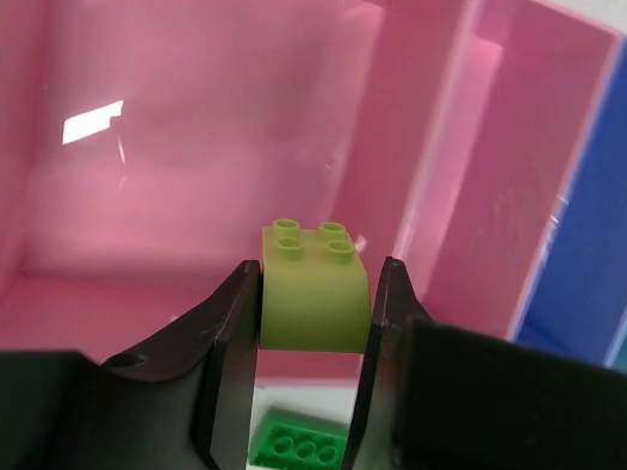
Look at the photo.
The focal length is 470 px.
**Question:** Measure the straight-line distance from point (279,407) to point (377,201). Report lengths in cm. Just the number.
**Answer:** 14.3

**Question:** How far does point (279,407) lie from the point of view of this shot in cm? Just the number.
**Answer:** 28.2

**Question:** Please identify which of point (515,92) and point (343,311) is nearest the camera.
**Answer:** point (343,311)

